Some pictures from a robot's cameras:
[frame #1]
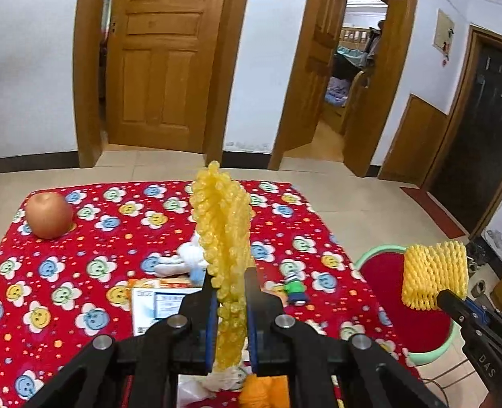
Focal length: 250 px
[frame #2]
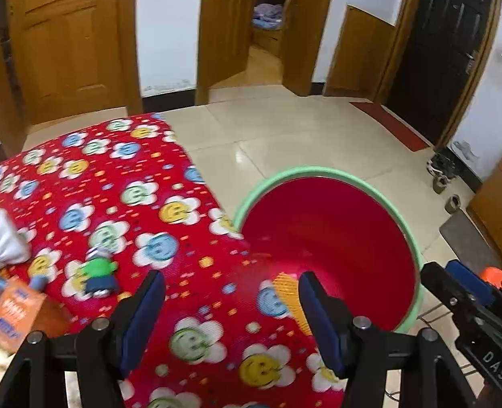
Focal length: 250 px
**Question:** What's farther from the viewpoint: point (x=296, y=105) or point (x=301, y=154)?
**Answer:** Point (x=296, y=105)

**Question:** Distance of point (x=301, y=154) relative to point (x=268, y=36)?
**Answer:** 2.45 metres

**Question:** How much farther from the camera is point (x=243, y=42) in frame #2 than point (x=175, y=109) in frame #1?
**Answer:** 0.31 metres

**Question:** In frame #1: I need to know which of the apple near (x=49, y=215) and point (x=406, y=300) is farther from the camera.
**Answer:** The apple near (x=49, y=215)

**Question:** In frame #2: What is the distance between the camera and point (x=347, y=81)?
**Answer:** 1.98 metres

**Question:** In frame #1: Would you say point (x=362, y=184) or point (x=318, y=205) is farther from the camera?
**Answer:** Point (x=362, y=184)

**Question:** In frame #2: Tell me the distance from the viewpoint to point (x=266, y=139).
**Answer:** 1.36 metres

